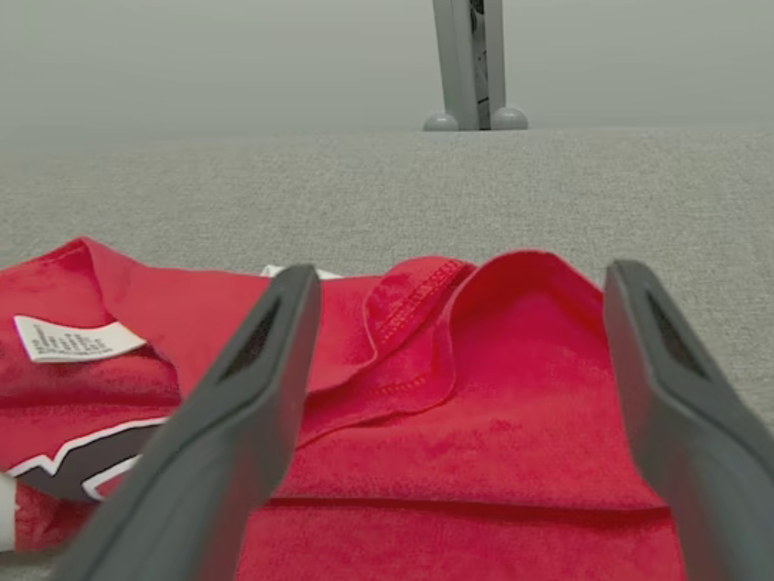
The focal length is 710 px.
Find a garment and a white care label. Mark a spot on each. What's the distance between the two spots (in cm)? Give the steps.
Garment: at (462, 553), depth ≈ 19.4 cm
White care label: at (56, 341), depth ≈ 21.0 cm
Gap across the image ≈ 13.3 cm
Depth gap = 21.0 − 19.4 = 1.6 cm
Total distance = √(gap across the image² + depth gap²) = √(13.3² + 1.6²) = 13.4 cm
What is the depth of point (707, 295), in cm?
30.5
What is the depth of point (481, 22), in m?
0.72
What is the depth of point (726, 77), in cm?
71.8
